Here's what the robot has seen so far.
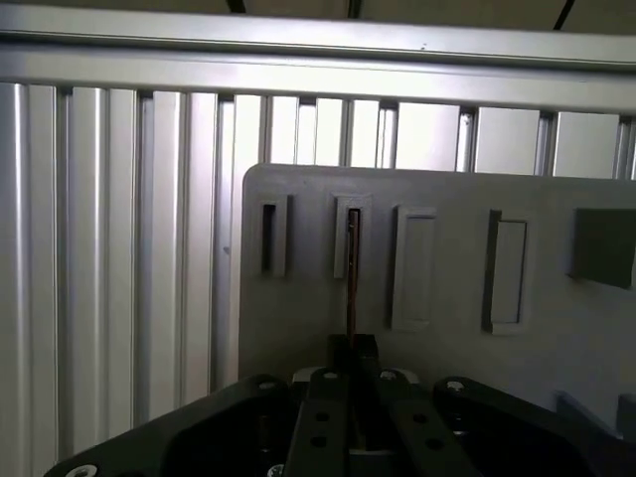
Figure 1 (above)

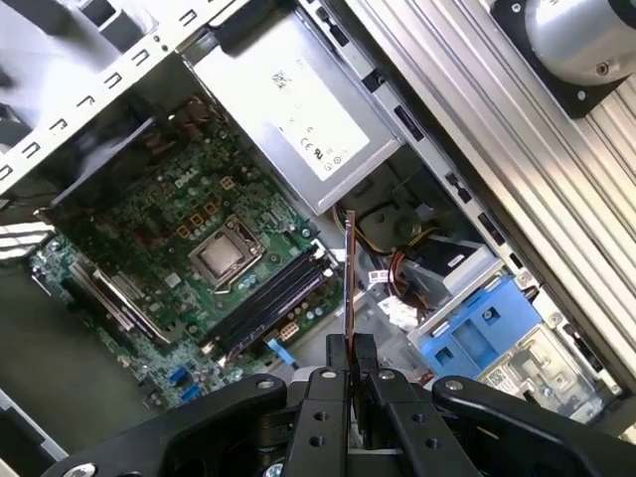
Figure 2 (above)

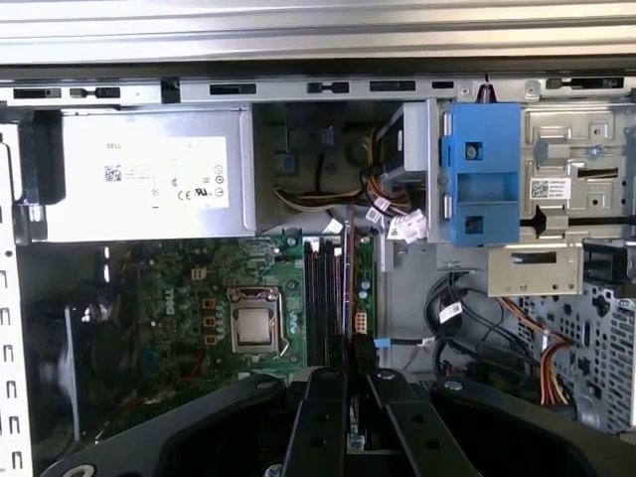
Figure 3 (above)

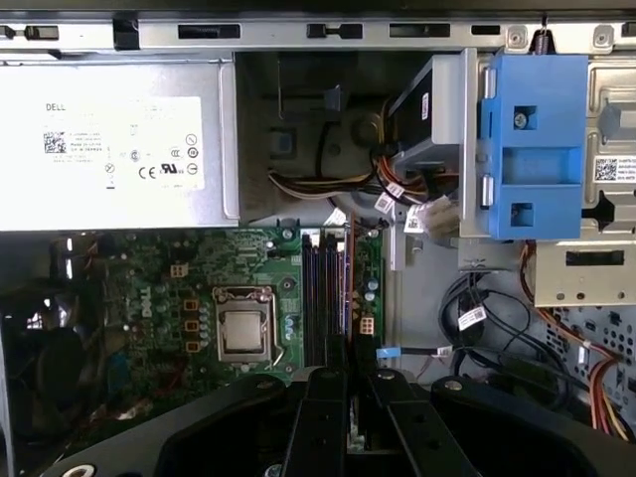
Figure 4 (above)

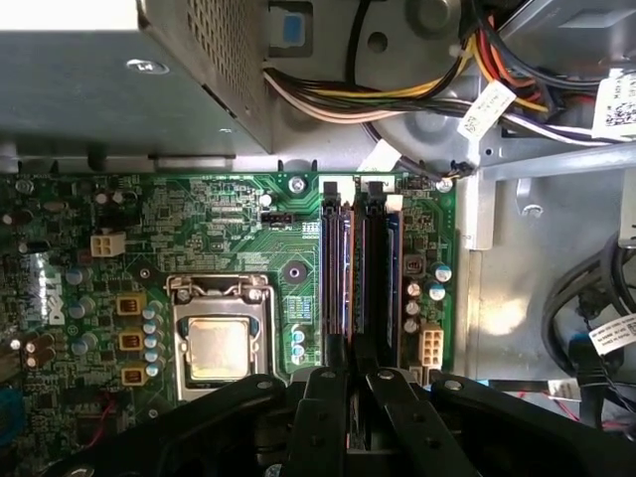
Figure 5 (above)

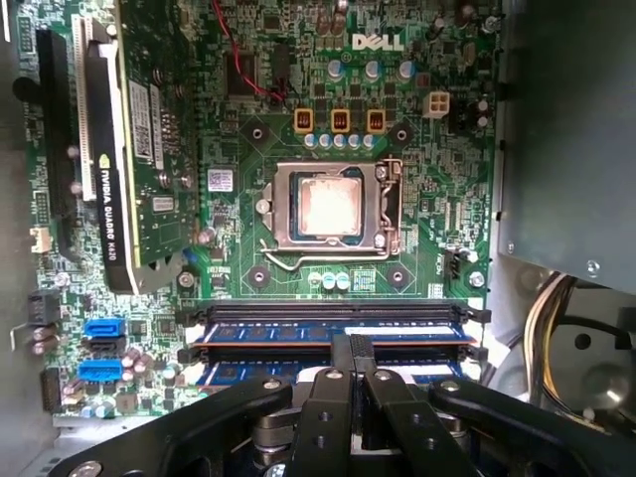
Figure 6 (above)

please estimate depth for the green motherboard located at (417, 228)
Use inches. 8.3 in
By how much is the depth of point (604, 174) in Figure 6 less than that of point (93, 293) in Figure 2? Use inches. 9.9 in
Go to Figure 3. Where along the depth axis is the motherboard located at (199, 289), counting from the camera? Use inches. 15.3 in
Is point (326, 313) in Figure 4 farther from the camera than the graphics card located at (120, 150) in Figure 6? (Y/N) Y
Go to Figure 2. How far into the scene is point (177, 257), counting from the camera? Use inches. 16.1 in
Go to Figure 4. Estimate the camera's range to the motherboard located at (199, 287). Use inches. 13.2 in
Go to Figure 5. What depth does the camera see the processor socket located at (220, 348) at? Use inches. 7.7 in
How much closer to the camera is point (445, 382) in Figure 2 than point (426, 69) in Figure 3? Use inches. 4.3 in
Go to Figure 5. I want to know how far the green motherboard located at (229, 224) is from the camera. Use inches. 7.6 in
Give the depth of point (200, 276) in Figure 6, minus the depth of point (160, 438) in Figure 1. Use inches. 5.0 in
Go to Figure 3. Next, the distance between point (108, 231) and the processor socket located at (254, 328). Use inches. 7.3 in
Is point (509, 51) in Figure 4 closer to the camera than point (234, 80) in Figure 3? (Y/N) Y
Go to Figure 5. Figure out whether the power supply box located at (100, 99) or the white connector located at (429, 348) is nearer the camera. the power supply box
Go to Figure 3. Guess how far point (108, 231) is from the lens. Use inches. 9.5 in
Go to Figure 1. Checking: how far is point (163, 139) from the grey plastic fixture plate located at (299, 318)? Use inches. 4.3 in
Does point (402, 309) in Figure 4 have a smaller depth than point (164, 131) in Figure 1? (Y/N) N
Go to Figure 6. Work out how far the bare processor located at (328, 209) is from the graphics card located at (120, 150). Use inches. 4.0 in
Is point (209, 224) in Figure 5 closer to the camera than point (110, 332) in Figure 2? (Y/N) Y
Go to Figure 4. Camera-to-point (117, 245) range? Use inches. 12.9 in
